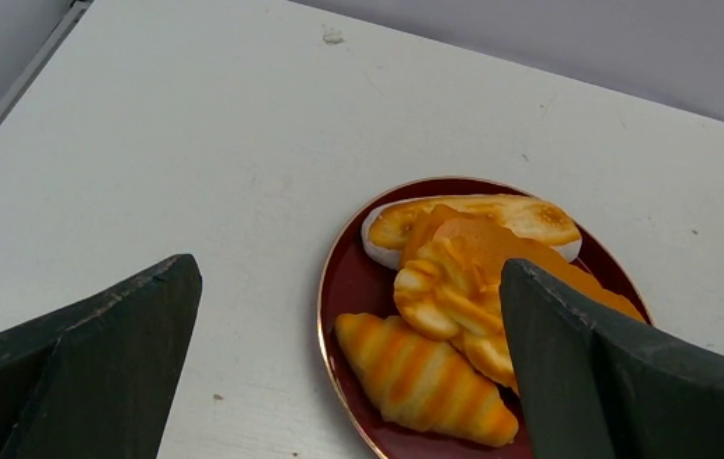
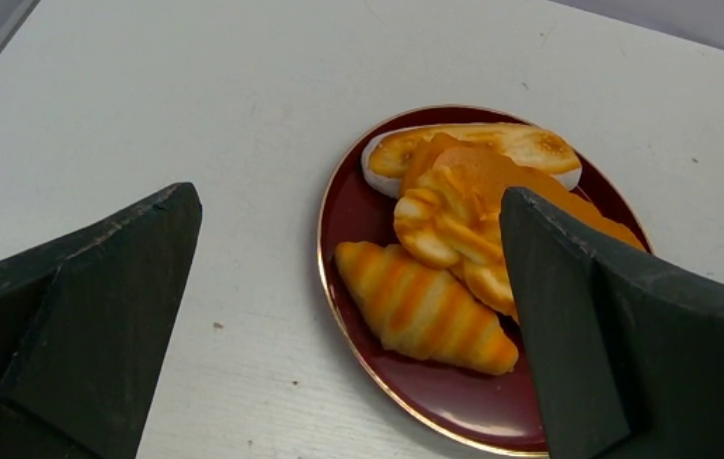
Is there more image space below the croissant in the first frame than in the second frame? no
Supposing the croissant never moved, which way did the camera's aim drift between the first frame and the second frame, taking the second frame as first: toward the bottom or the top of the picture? the top
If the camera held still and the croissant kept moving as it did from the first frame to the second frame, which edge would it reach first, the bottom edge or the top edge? the top edge
